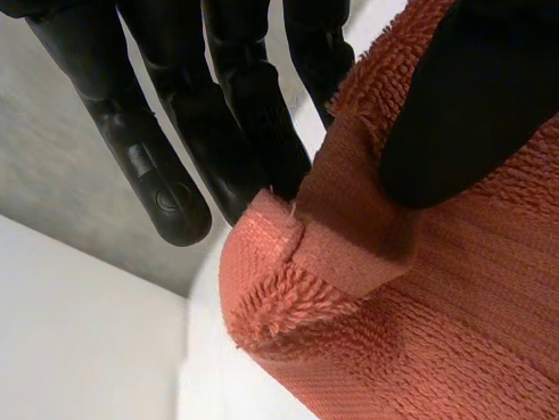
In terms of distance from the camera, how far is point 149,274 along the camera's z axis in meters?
0.58

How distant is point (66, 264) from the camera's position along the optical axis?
50.1 centimetres

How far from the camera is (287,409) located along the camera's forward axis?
0.756ft

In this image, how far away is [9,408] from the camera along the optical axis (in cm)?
30.4

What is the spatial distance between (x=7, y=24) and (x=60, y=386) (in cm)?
36.9

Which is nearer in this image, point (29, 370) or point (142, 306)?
point (29, 370)

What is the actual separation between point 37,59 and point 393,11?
0.37 metres

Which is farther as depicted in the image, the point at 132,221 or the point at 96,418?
the point at 132,221

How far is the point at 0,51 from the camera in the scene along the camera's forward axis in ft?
1.59

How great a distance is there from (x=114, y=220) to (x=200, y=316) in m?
0.18

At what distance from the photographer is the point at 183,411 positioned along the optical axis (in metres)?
0.37

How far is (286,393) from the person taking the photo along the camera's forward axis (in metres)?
0.24

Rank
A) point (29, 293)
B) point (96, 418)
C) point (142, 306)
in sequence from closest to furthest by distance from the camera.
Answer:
point (96, 418) → point (29, 293) → point (142, 306)

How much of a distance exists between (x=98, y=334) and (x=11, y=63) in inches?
11.84

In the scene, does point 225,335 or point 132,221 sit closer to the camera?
point 225,335

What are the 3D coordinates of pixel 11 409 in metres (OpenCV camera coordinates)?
(-0.184, 0.137, 0.304)

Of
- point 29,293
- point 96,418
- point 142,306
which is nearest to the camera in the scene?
point 96,418

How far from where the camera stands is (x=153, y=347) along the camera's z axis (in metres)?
0.45

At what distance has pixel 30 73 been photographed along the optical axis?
0.49m

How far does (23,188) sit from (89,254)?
0.11 m

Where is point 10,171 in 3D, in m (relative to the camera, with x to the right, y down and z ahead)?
(-0.305, -0.043, 0.519)

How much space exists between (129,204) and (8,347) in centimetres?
23.6

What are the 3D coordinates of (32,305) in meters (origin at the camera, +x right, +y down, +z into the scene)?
(-0.226, 0.088, 0.411)
